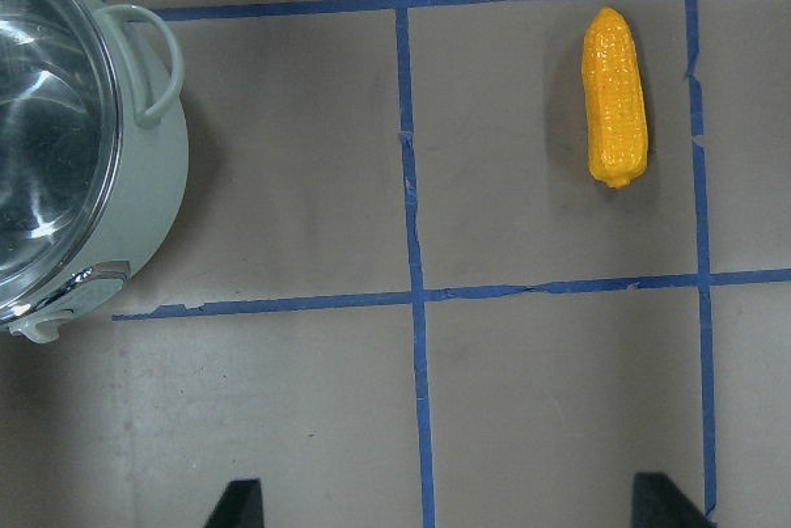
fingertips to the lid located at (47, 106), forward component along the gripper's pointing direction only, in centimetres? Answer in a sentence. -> Looking down the gripper's axis, the fingertips are behind the lid located at (47, 106) by 25.7 centimetres.
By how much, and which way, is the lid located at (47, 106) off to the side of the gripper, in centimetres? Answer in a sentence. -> The horizontal offset in the image from the tool tip to the lid located at (47, 106) is 24.6 centimetres left.
